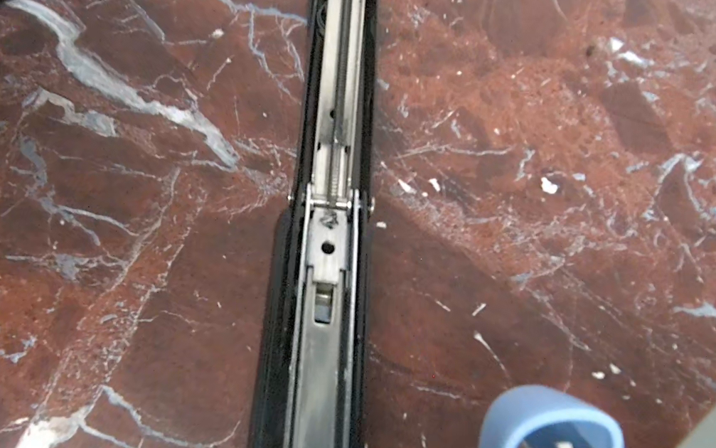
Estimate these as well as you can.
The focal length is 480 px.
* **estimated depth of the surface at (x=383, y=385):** 15.0 cm
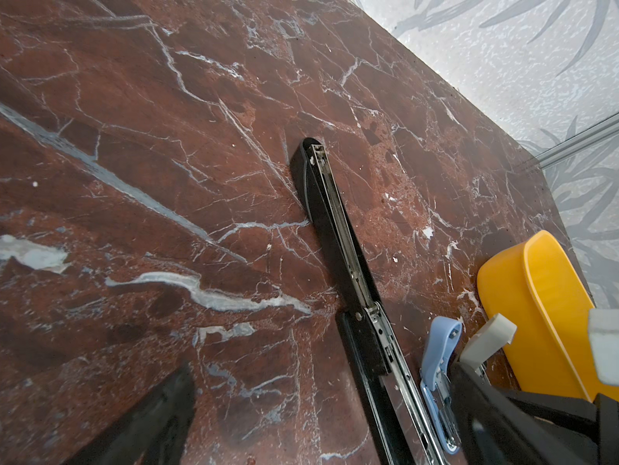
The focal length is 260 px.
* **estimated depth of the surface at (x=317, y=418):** 17.6 cm
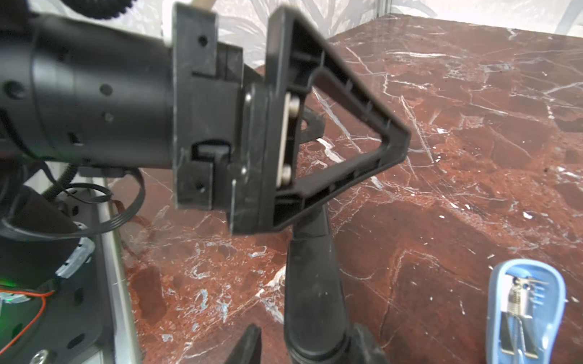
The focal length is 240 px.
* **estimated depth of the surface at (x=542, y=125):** 25.9 cm
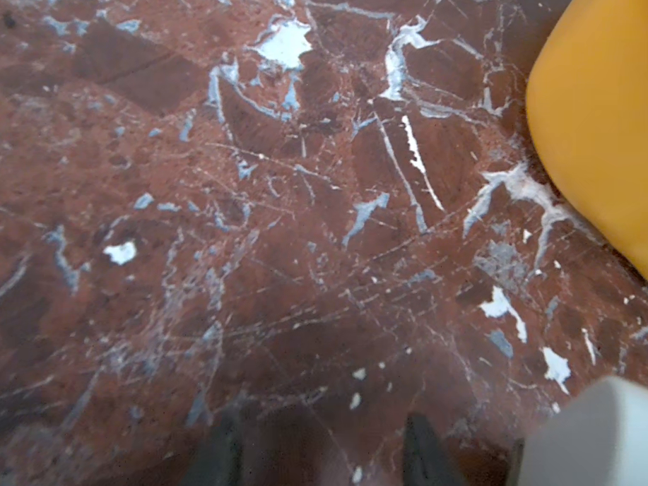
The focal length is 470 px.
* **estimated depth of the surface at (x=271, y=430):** 11.5 cm
